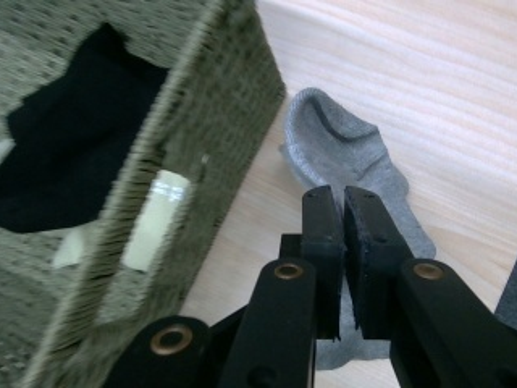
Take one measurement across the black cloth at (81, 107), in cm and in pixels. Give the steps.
Physical span ≈ 15.6 cm
Edges: (20, 231), (118, 34)
Span in pixels = √((118 − 20)² + (231 − 34)²) = 220 px
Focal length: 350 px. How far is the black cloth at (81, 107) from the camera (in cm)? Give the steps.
Depth = focal length × physical span / span in pixels = 350 × 15.6 / 220 = 24.8 cm
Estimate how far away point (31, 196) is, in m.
0.219
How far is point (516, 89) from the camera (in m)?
0.238
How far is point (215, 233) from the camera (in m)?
0.250
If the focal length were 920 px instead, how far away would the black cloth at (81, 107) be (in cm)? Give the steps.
Depth = focal length × physical span / span in pixels = 920 × 15.6 / 220 = 65.2 cm
